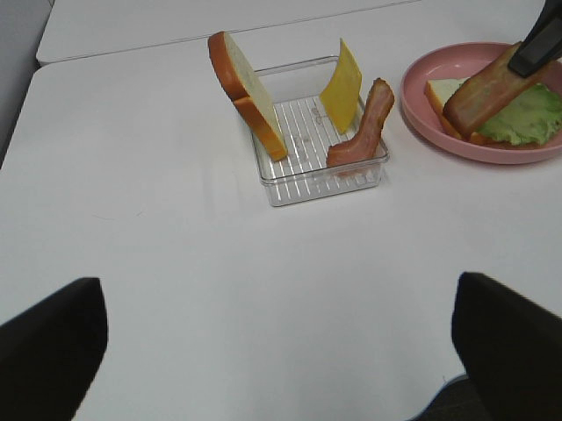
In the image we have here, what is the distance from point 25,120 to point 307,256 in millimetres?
441

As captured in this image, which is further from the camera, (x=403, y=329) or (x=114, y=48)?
(x=114, y=48)

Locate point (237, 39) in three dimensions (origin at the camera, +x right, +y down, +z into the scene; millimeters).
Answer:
(-66, -239, 687)

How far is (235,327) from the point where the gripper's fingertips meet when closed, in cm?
27.6

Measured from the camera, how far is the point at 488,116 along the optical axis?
1.519ft

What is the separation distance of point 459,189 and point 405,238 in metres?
0.09

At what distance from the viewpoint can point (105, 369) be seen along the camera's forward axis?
36.5 cm

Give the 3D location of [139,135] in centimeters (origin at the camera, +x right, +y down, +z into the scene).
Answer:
(-17.9, -7.1, 55.6)

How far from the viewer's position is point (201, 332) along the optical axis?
37.9cm

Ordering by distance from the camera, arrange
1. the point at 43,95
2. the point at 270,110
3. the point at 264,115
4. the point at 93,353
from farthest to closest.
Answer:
the point at 43,95 → the point at 270,110 → the point at 264,115 → the point at 93,353

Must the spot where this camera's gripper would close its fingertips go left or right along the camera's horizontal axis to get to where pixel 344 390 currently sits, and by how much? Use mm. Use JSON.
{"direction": "right", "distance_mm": 51}

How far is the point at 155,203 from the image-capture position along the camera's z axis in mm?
479

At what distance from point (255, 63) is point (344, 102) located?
18.6 centimetres

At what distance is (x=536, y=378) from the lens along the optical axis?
88mm

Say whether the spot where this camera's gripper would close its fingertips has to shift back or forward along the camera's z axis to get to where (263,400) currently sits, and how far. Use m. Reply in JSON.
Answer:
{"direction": "forward", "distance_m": 0.218}

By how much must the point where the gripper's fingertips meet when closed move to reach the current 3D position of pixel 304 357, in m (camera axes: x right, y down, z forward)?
(0.021, 0.105, 0.237)

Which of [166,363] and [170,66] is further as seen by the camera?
[170,66]

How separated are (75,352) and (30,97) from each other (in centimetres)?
63.0

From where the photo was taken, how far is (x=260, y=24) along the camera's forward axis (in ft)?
2.33

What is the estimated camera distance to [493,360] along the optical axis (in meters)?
0.10

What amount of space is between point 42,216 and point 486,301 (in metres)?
0.49

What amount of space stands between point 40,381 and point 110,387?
30.4 cm

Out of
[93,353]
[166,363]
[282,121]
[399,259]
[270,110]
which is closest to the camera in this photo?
[93,353]

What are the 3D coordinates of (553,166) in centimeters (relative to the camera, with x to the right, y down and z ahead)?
(29.4, -2.7, 46.9)

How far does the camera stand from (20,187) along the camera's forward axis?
1.678 ft

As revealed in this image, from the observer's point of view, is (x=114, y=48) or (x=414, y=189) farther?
(x=114, y=48)

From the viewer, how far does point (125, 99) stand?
0.61m
